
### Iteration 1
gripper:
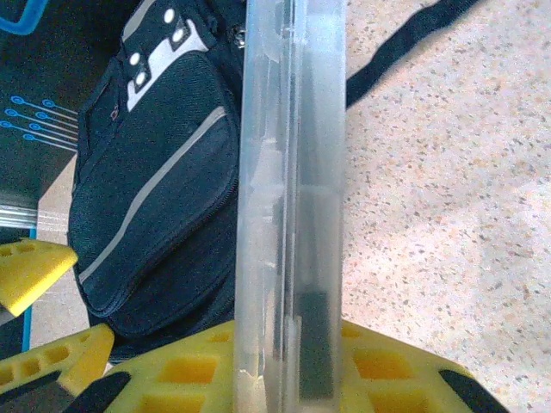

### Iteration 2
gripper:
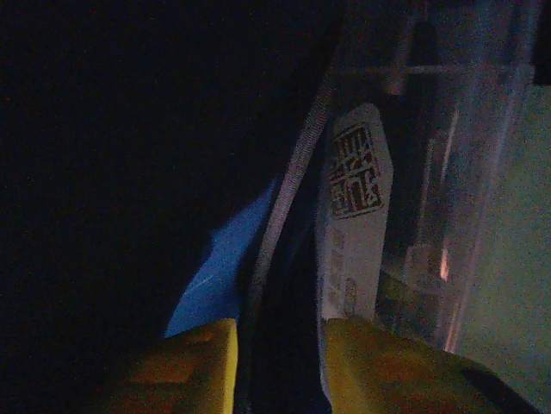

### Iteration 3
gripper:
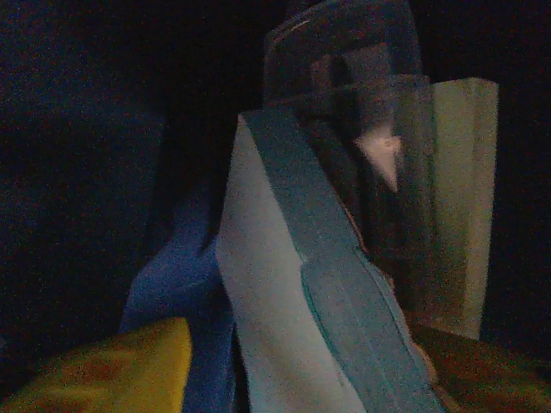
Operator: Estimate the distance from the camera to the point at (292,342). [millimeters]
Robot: Relative to the camera, the point at (292,342) sits at a depth of 74 millimeters.
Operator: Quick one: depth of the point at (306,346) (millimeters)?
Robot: Seen from the camera, the point at (306,346) lies at a depth of 70 millimeters.
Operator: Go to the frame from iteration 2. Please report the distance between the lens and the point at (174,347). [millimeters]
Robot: Along the camera's viewing axis, the point at (174,347) is 74 millimeters out.
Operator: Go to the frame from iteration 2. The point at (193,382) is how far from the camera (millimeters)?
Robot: The estimated depth of the point at (193,382) from the camera is 60 millimeters.
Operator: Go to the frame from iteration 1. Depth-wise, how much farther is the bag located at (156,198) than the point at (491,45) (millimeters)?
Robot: Subtracting the depth of the point at (491,45) from that of the bag located at (156,198) gives 60 millimeters.
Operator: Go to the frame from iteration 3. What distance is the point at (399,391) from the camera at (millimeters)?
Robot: The point at (399,391) lies at roughly 61 millimeters from the camera.
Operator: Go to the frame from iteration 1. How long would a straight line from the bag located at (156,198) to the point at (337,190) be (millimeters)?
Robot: The estimated distance from the point at (337,190) to the bag located at (156,198) is 228 millimeters.
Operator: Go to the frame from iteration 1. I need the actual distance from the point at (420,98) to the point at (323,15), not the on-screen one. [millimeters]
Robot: The distance of the point at (420,98) from the point at (323,15) is about 188 millimeters.
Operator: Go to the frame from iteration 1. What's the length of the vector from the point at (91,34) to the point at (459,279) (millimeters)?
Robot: The estimated distance from the point at (459,279) to the point at (91,34) is 555 millimeters.
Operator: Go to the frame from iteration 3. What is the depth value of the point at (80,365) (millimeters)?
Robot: Measured from the camera, the point at (80,365) is 68 millimeters away.
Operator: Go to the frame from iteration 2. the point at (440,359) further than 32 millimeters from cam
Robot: yes
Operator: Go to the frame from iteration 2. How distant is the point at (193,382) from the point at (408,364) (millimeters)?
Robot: Measured in 3D, the distance from the point at (408,364) to the point at (193,382) is 44 millimeters.
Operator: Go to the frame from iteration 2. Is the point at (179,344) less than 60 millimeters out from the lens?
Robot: no
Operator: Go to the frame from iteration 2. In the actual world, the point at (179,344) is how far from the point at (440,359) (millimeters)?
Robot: Between the point at (179,344) and the point at (440,359), the distance is 55 millimeters.
